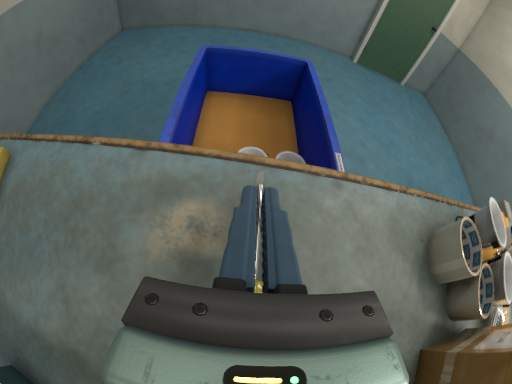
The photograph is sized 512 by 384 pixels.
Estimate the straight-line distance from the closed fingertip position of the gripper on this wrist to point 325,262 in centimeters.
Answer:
9.5

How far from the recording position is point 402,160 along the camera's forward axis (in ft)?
4.632

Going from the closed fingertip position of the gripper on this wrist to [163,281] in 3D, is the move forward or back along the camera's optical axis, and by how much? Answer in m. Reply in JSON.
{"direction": "back", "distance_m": 0.110}

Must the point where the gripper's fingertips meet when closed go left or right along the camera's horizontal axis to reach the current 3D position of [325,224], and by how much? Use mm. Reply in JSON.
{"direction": "right", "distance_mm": 69}

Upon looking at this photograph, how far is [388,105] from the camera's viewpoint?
1769 millimetres

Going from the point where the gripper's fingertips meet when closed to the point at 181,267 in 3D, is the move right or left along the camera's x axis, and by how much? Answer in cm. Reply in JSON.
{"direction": "left", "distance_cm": 6.8}

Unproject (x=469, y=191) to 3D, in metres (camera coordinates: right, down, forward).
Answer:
(2.523, -0.006, 1.523)

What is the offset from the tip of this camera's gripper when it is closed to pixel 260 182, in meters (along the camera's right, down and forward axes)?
(0.001, -0.011, 0.007)

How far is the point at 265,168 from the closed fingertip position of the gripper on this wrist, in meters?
0.063

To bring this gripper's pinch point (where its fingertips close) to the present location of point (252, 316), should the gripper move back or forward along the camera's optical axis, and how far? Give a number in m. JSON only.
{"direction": "back", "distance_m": 0.117}

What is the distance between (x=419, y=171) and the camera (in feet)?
4.622

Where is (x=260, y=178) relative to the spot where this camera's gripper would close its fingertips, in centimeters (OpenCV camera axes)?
(0.1, -1.5, 1.0)

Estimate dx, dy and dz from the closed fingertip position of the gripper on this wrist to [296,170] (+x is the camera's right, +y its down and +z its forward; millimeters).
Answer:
(43, -27, 62)

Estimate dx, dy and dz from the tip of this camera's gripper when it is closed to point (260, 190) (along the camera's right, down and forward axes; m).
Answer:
(0.001, -0.004, 0.003)

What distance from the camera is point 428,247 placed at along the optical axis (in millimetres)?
212

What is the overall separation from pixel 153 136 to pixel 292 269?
126.6cm

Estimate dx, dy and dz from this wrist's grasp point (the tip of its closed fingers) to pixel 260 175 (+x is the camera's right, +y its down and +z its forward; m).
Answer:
(0.001, -0.017, 0.012)

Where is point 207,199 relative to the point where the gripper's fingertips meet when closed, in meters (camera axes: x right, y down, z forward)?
(-0.050, 0.004, 0.030)

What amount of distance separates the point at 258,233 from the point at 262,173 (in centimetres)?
5.4
